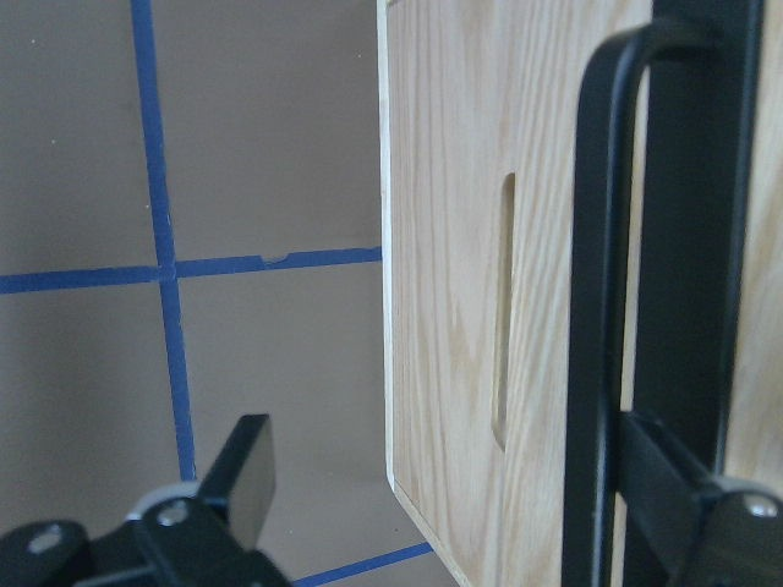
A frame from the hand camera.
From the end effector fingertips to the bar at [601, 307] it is 6 cm.
